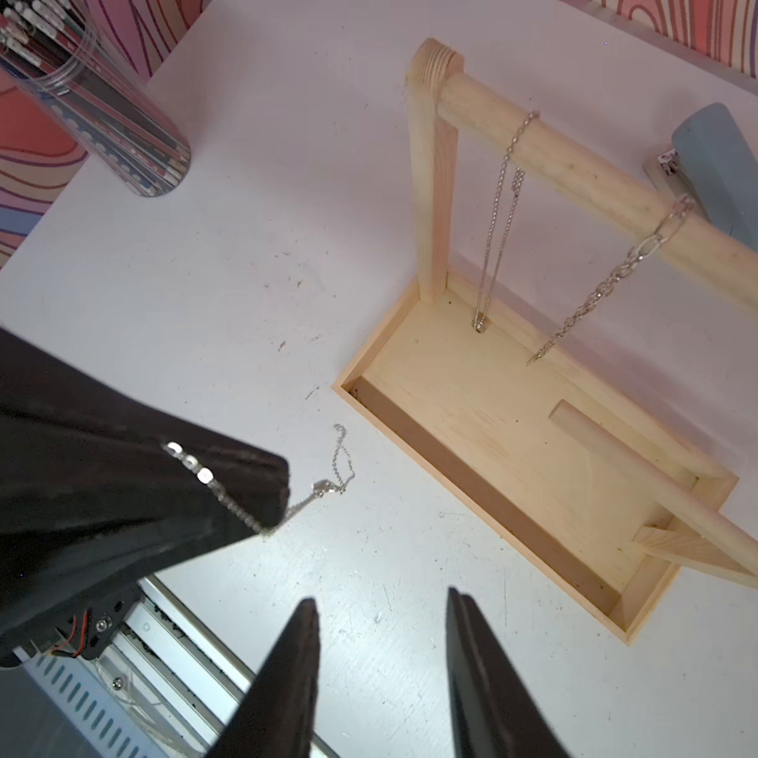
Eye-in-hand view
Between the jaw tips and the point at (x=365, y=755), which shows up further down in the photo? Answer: The point at (x=365, y=755)
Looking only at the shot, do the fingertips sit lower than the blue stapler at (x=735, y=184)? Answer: Yes
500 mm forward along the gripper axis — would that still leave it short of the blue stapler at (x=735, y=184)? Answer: No
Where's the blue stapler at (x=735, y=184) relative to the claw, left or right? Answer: Right
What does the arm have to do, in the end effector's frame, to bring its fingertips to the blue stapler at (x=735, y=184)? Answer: 289 mm to the right, 65 mm up, 327 mm forward
